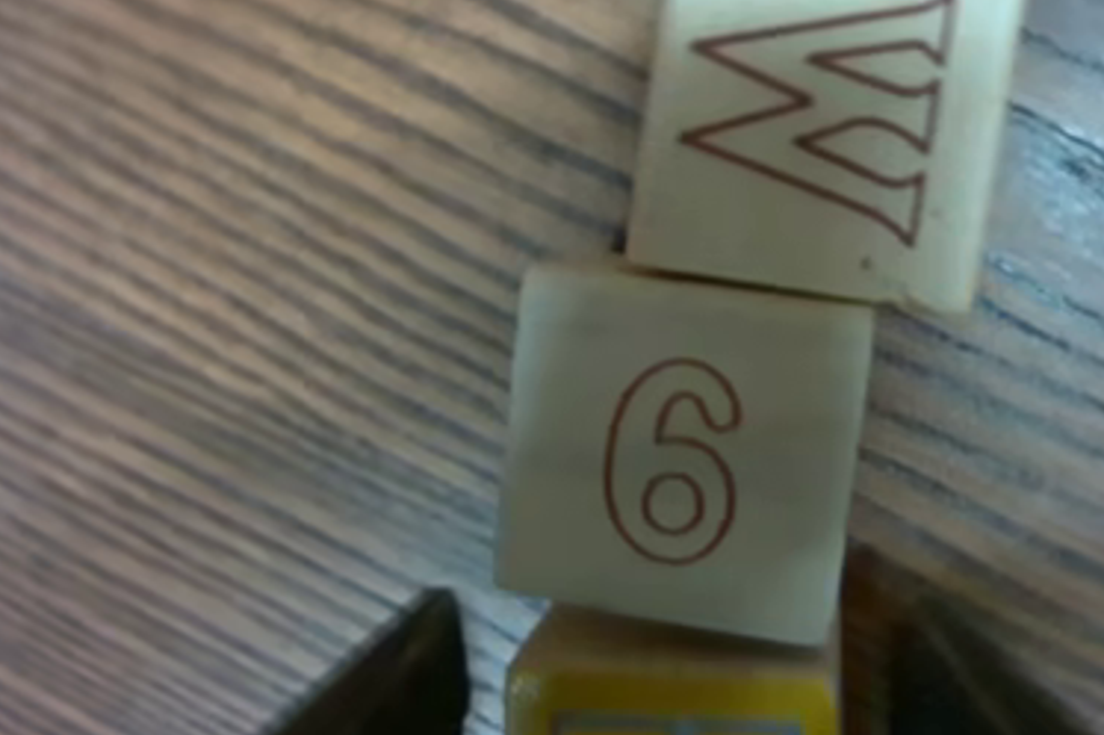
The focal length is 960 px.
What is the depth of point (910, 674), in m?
0.085
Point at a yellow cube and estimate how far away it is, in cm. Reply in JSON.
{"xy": [671, 721], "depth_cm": 8.0}
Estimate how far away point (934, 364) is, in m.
0.107
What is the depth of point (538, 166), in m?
0.113
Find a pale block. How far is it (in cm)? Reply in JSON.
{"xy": [836, 45], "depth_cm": 7.7}
